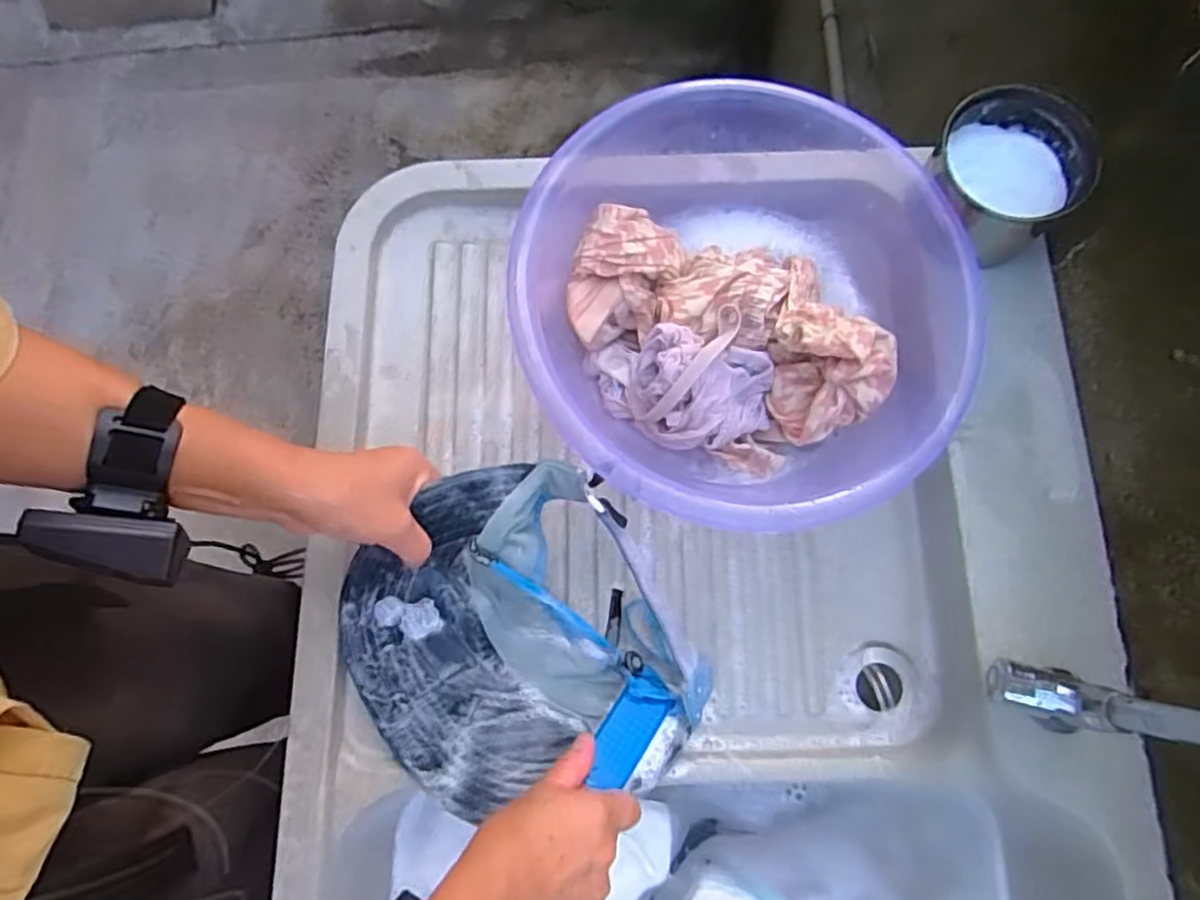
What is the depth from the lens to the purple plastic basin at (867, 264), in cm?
51.1
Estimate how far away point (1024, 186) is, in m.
0.479
